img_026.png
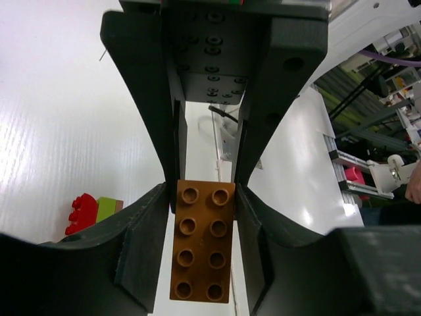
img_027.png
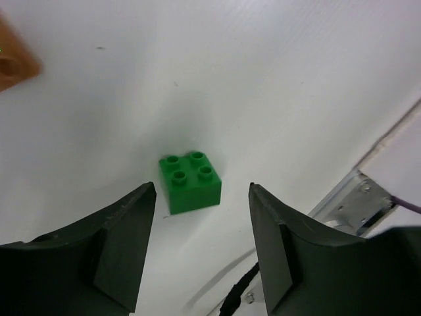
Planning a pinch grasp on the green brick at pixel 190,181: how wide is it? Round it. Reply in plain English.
I'd put it at 3 cm.
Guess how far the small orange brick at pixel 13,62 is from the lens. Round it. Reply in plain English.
About 10 cm from the camera.
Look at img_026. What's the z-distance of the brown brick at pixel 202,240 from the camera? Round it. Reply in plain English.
Roughly 14 cm.
